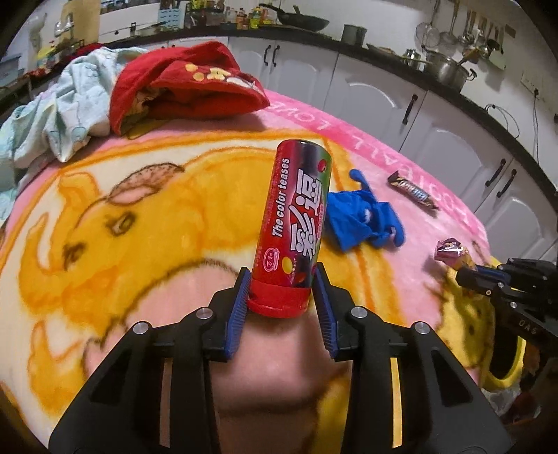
Does the smooth cylindrical candy tube at pixel x=296, y=217 measure wider than 0.061 m across?
a. No
b. Yes
Answer: a
If I drew a straight line from the crumpled red garment at pixel x=188, y=87 to the smooth cylindrical candy tube at pixel x=296, y=217, how long would it be?
a. 0.127 m
b. 0.228 m
Answer: b
which is deeper the crumpled red garment at pixel x=188, y=87 or the smooth cylindrical candy tube at pixel x=296, y=217
a. the crumpled red garment
b. the smooth cylindrical candy tube
Answer: a
